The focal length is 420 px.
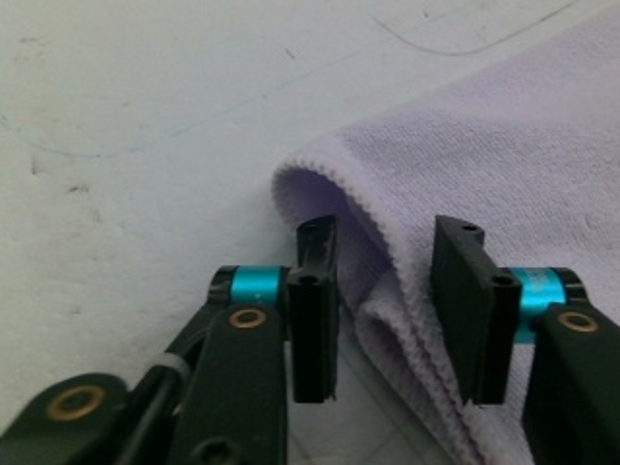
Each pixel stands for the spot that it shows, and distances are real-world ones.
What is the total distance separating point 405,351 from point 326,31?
5.07 inches

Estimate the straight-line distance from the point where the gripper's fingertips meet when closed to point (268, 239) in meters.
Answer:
0.031

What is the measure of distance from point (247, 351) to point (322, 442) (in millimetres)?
44

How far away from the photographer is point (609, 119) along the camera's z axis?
13.9 centimetres

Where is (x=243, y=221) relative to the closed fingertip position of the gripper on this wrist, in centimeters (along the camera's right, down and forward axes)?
(-3.7, -1.0, 0.7)

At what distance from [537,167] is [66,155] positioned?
13.6cm

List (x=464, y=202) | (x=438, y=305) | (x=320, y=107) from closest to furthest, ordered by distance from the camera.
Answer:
(x=438, y=305) < (x=464, y=202) < (x=320, y=107)

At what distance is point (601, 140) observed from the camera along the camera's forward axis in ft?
0.425

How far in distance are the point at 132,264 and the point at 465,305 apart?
0.082m

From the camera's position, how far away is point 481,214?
0.106 m

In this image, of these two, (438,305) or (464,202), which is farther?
(464,202)

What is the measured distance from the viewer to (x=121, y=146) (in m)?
0.129

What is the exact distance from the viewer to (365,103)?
14.4 cm

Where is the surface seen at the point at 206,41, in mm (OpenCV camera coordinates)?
(-37, -68, 154)

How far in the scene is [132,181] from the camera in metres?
0.123

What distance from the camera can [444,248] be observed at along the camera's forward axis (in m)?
0.084

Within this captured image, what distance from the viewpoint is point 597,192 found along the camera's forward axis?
116mm

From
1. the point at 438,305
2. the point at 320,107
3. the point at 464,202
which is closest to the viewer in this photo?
the point at 438,305

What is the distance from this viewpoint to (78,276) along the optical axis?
0.109 m

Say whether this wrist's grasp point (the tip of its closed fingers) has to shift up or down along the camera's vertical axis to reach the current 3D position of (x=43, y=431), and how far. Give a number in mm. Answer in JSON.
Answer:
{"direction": "down", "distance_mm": 17}

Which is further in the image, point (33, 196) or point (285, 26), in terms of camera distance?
point (285, 26)

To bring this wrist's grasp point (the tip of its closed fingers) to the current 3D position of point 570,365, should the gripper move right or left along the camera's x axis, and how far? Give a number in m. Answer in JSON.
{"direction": "right", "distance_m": 0.018}

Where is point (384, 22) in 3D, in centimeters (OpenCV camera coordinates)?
(3.0, -8.5, 16.7)

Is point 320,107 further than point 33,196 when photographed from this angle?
Yes

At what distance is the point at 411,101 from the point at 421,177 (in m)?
0.041

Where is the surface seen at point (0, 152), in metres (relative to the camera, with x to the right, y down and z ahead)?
(-0.087, -0.023, 0.125)

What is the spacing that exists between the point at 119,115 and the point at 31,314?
0.064m
